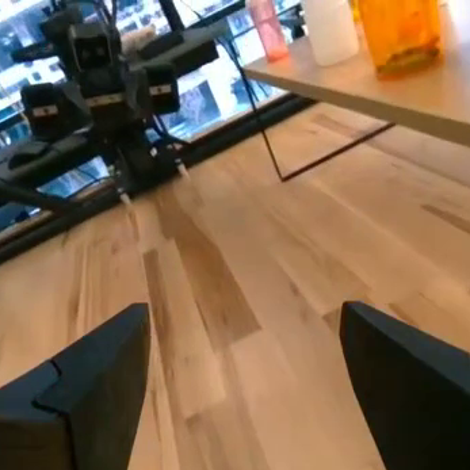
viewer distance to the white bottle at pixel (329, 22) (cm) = 32.1
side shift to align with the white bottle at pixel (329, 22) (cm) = right 7.7
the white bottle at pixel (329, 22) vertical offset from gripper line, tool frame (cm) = up 9.6
